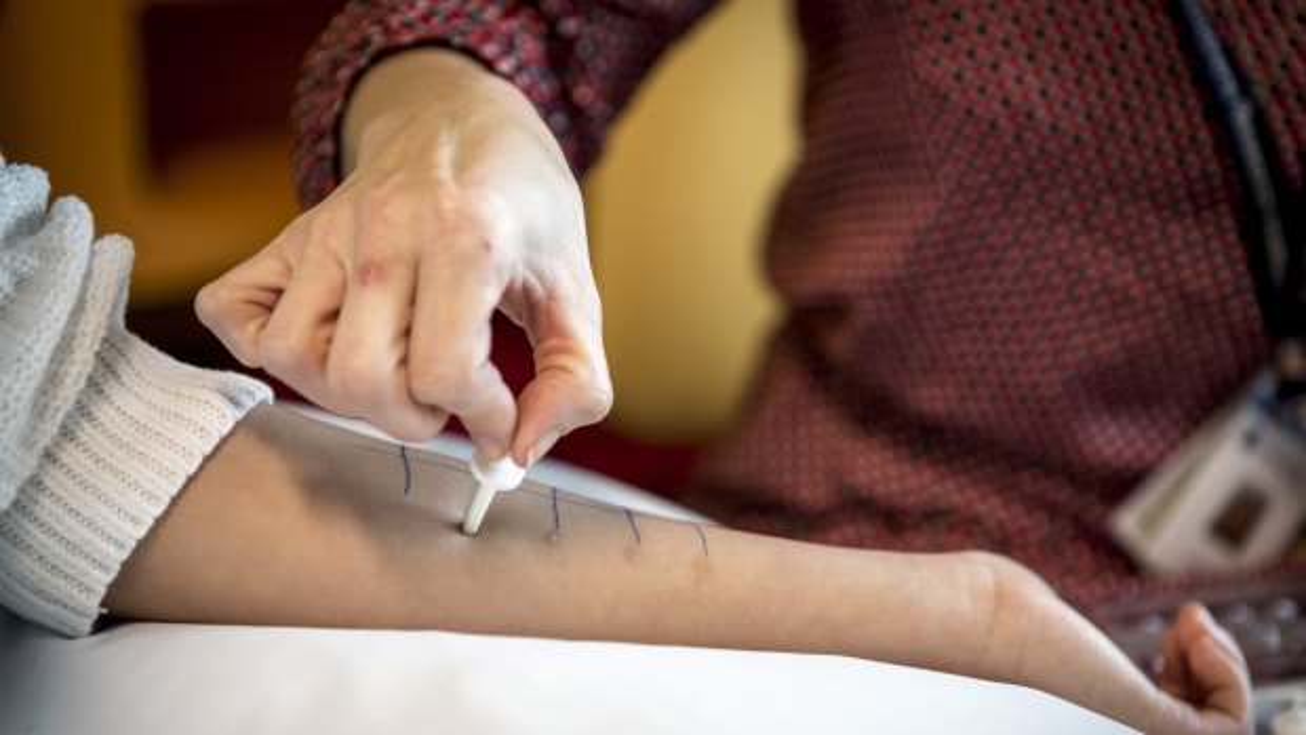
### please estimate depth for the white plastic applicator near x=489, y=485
68.8 cm

